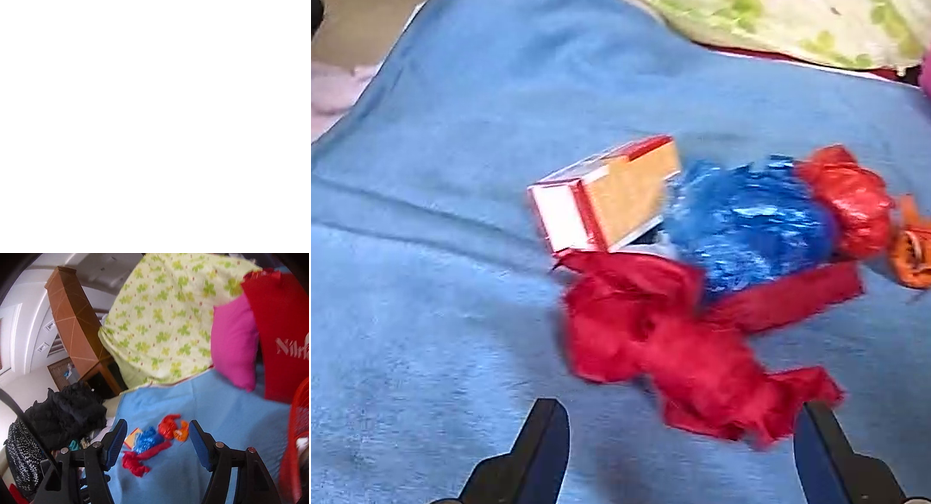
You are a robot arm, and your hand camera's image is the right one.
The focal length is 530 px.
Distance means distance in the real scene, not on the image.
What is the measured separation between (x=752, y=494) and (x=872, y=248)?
0.547ft

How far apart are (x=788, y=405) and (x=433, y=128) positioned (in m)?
0.370

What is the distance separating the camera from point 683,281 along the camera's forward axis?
24.2 cm

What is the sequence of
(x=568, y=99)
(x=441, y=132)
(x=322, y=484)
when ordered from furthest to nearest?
(x=568, y=99)
(x=441, y=132)
(x=322, y=484)

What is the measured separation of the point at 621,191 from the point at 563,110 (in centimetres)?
20.9

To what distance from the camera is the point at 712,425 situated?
212 mm

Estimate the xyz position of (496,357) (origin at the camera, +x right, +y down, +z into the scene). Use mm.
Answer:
(-60, 49, 245)

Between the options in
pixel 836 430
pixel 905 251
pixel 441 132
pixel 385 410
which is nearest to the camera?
pixel 836 430

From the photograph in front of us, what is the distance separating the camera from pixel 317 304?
0.868ft

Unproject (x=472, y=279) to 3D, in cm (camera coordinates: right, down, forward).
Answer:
(-8.3, 1.5, 28.7)

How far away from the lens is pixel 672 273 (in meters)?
0.245

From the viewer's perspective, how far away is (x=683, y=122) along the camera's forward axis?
0.462 meters

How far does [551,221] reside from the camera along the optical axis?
0.299 meters

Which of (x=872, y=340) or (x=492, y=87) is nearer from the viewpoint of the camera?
(x=872, y=340)

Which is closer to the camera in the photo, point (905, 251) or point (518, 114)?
point (905, 251)

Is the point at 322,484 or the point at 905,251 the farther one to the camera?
the point at 905,251

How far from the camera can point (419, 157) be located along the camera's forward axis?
39.5 cm

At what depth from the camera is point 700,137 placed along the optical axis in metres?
0.440

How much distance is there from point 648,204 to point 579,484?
165 millimetres

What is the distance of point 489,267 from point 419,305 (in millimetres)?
46

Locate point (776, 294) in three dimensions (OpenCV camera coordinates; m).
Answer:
(0.074, 0.020, 0.244)

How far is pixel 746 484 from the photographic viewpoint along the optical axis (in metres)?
0.199

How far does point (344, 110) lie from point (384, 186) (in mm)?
193
